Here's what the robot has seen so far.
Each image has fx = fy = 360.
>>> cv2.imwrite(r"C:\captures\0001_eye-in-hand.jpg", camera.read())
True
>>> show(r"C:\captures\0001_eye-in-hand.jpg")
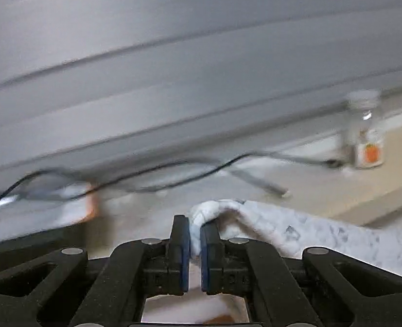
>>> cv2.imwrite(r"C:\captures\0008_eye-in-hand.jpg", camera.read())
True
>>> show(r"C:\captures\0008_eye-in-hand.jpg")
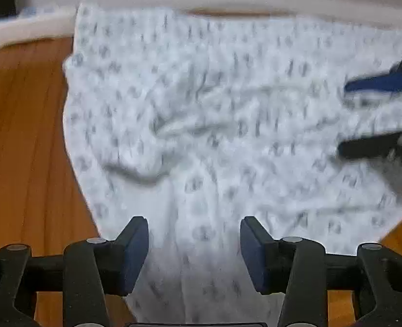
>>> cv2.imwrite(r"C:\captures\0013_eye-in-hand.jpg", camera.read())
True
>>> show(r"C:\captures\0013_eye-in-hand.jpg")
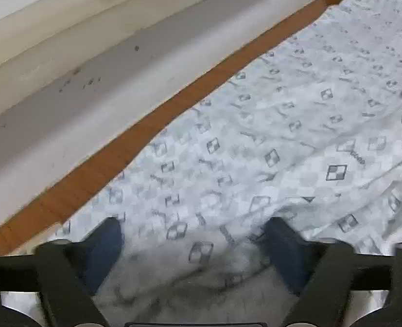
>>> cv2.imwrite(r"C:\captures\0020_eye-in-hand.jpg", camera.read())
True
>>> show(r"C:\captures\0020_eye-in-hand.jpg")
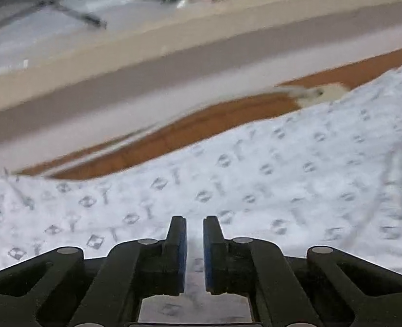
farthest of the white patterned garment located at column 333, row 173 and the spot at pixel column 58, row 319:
The white patterned garment located at column 333, row 173
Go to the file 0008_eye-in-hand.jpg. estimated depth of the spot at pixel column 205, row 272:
178 millimeters
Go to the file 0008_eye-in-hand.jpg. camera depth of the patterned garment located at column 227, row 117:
259 millimeters
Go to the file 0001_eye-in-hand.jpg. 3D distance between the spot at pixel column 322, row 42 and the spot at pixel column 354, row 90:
70 millimeters
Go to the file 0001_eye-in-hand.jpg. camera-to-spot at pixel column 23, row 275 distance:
78 millimeters
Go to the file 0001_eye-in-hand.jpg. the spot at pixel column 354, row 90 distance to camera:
410 millimeters
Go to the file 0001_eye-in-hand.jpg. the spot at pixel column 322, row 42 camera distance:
390 millimeters
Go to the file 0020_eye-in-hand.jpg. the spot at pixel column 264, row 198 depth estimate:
251 millimeters
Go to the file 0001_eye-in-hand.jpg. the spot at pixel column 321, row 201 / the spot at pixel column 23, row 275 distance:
320 millimeters
